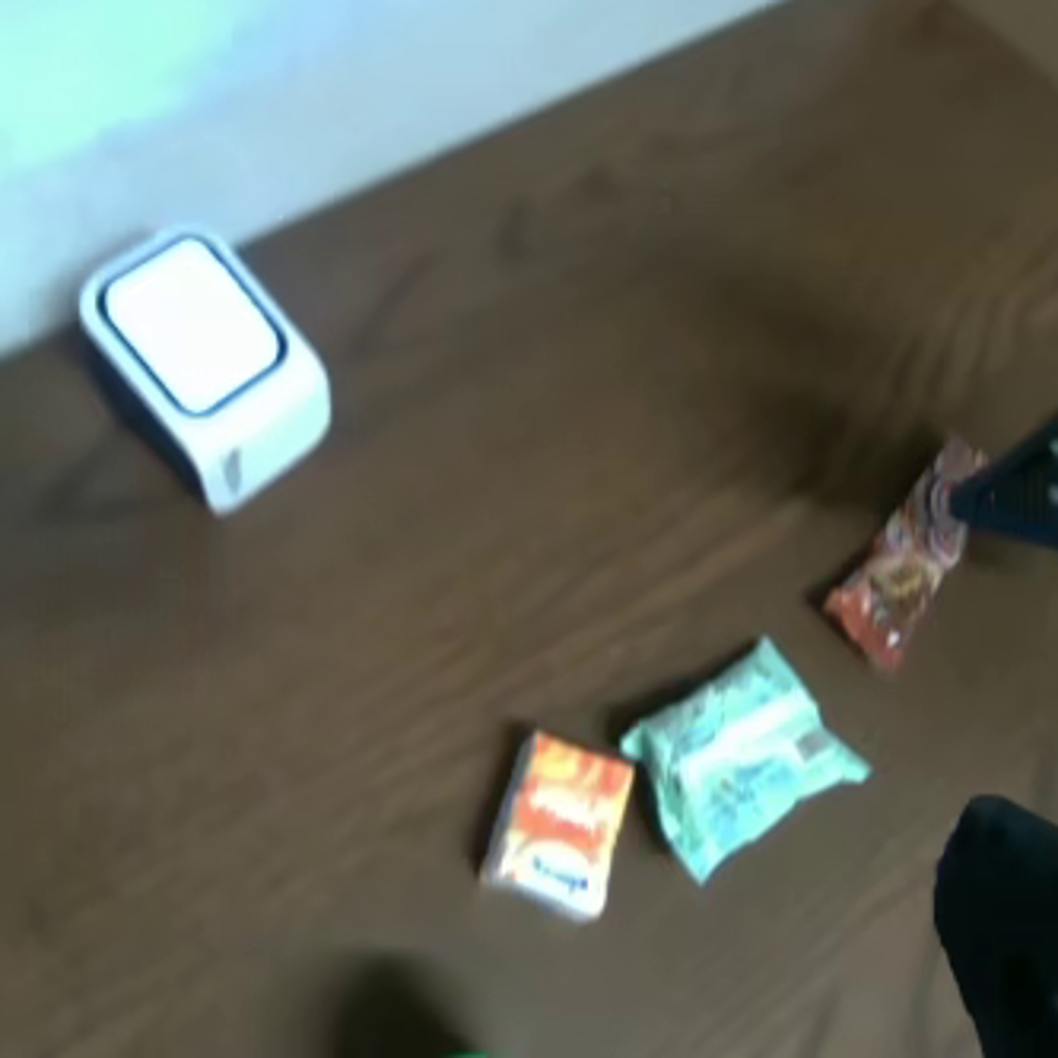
Prompt: Could you say which is larger in real life, the white barcode scanner located at (x=220, y=386) or the orange packet located at (x=573, y=783)?
Response: the white barcode scanner

Prompt: Considering only the image's vertical axis, to reach the orange packet located at (x=573, y=783), which way does the white barcode scanner located at (x=220, y=386) need to move?
Response: down

Prompt: So in this shot, is the teal packet located at (x=735, y=751) right or left of the orange packet located at (x=573, y=783)?
Response: right

Prompt: To put the white barcode scanner located at (x=220, y=386) where the orange packet located at (x=573, y=783) is, should it go right or left in the photo?
Response: right

Prompt: For the teal packet located at (x=735, y=751) to reach the white barcode scanner located at (x=220, y=386), which vertical direction in the image does it need to move?
Response: up

